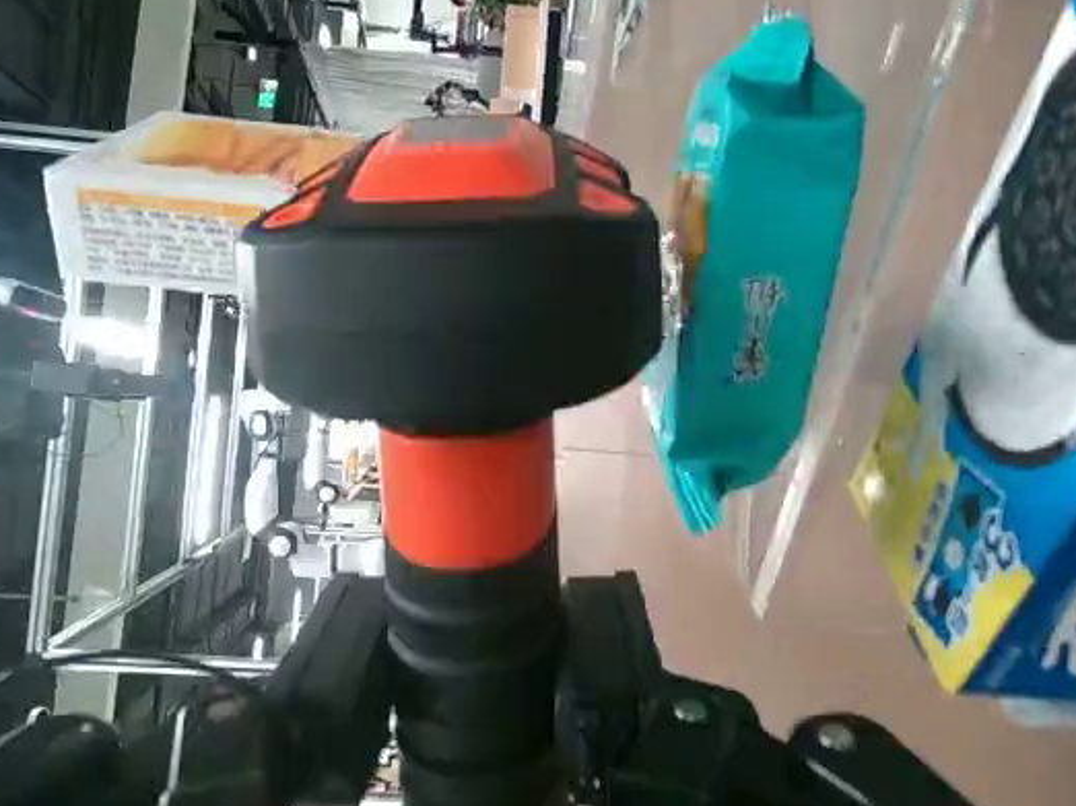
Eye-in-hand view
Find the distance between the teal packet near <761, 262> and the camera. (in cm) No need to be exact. 18
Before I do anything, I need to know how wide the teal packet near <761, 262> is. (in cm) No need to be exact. 4
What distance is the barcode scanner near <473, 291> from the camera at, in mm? 86
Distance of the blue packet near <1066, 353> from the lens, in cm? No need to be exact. 13
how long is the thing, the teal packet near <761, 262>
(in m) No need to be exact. 0.12
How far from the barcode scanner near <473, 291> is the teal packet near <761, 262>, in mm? 112
